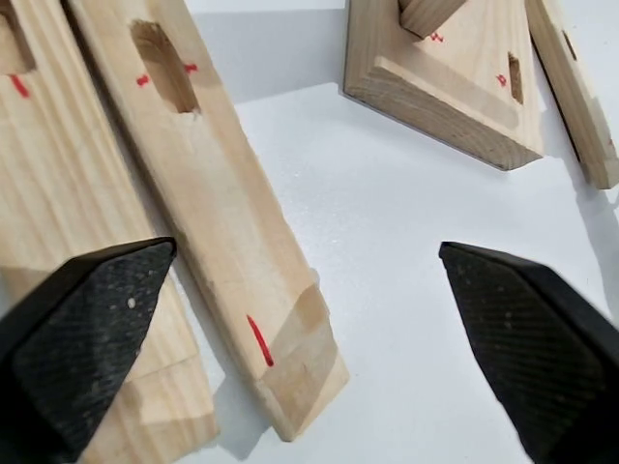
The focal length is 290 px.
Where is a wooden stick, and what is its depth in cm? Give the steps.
Pixel: (254, 277)
Edges: (173, 224), (266, 180)
Size in pixels = sqrt((266 - 173)**2 + (224 - 180)**2) = 103 px
True size ~ 3.9 cm
Distance = focal length * true size / size in pixels = 290 * 3.9 / 103 = 11.0 cm
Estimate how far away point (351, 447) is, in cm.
13.3
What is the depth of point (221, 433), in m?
0.110
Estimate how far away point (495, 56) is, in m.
0.197
